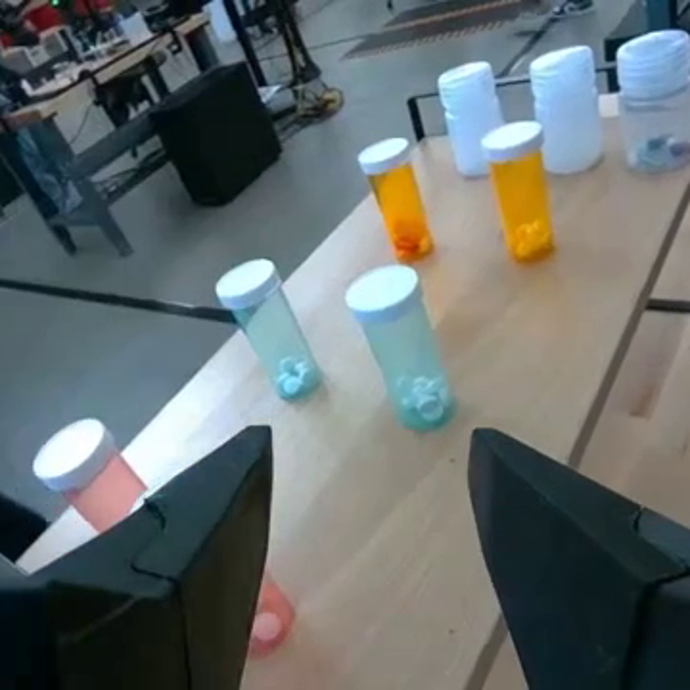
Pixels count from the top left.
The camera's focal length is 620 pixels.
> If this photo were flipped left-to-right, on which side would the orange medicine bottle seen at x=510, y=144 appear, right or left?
Left.
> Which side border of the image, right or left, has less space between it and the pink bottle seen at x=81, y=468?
Left.
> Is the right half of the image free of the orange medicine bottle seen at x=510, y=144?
No.
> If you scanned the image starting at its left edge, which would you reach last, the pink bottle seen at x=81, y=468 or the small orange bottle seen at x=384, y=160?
The small orange bottle.
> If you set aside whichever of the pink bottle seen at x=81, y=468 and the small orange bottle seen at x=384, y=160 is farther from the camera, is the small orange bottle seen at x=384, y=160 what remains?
No.
